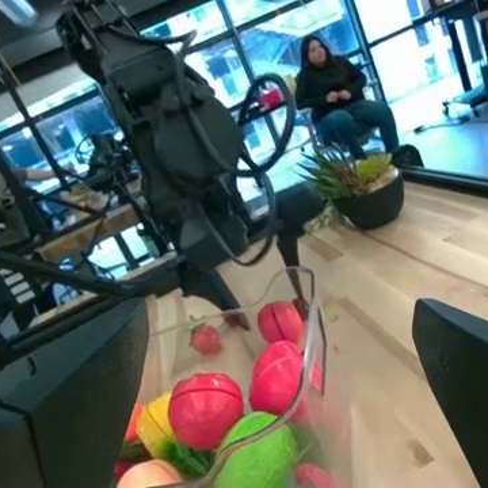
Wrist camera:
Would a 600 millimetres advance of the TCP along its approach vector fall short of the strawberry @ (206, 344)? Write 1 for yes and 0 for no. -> 0
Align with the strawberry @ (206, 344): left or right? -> left
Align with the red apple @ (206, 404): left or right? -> left
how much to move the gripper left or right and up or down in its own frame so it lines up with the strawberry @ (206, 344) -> 58 millimetres left and 210 millimetres down
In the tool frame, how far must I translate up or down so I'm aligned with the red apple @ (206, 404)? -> 153 millimetres down
